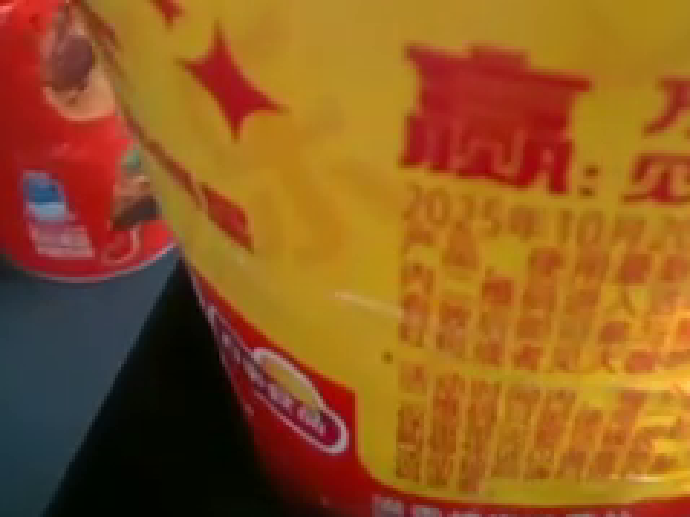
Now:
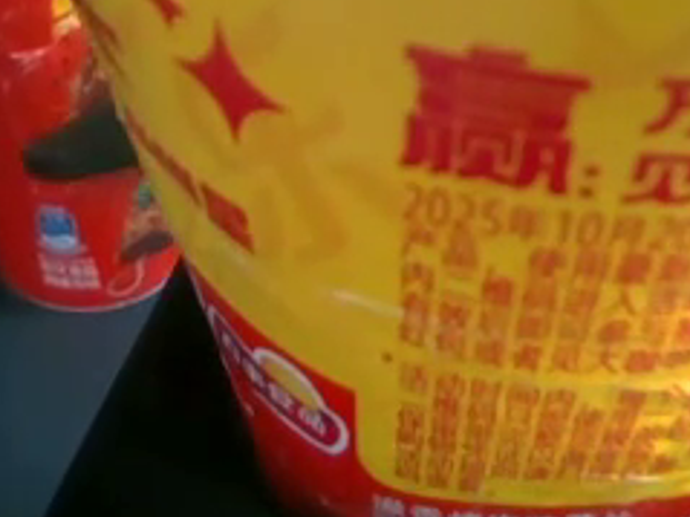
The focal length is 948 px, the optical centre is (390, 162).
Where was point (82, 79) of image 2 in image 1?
[55, 37]
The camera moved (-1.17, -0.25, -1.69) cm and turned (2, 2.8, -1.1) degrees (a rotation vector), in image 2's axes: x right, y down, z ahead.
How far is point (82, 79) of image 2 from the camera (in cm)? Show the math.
Same point in image 1: (55, 37)
Lens distortion: small
Corrected for the turn = (55, 37) rotated by (-2, -2.8, 1.1) degrees = (6, 62)
Shift in x = 6 - 82 = -76 px
Pixels from centre = 6 - 390 = -384 px
Depth = (focal length * move right - pixels from centre * move ahead) / shift = (948 * (-1.17) - (-384) * (-1.69)) / (-76) = (-1109.16 - 648.96) / (-76) = -1758.12 / (-76) = 23.1 cm
